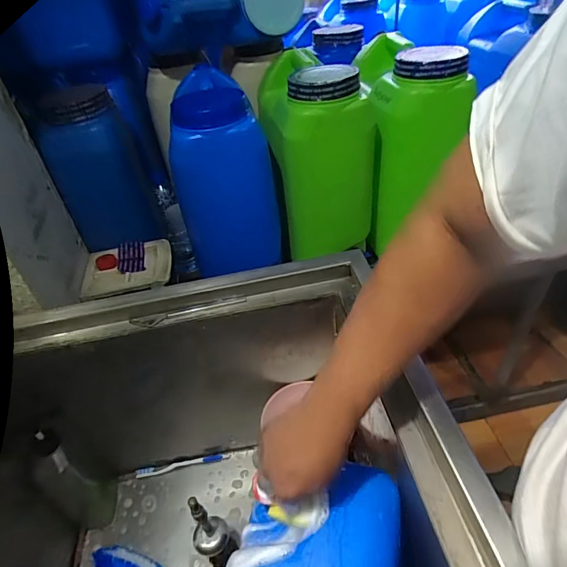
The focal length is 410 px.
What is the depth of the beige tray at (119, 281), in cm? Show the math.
Opposite edges: (83, 279), (171, 260)
Physical size across the view ~ 18.0 cm
Size in the image = sqrt((171 - 83)**2 + (279 - 260)**2) = 90 px
Distance = focal length * physical size / size in the image = 410 * 18.0 / 90 = 82.0 cm
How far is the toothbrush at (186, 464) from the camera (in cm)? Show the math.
Opposite edges: (134, 475), (229, 456)
Physical size across the view ~ 19.4 cm
Size in the image = sqrt((229 - 134)**2 + (475 - 456)**2) = 97 px
Distance = focal length * physical size / size in the image = 410 * 19.4 / 97 = 82.0 cm
